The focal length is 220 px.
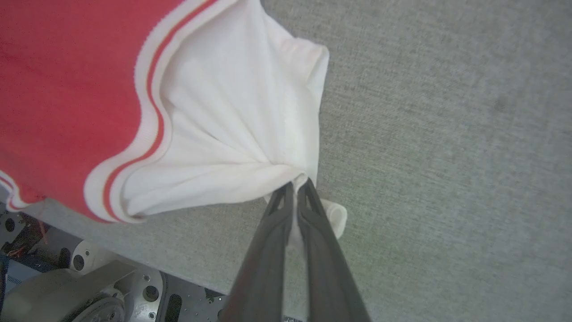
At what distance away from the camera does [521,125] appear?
0.107 m

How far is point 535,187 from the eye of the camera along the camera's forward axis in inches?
4.28
